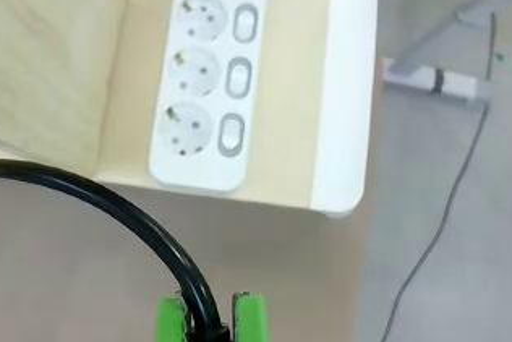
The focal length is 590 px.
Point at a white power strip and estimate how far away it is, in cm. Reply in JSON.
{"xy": [213, 57], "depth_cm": 41.6}
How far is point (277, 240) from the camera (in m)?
0.492
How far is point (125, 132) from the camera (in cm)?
45.2
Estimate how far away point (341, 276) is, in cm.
48.9
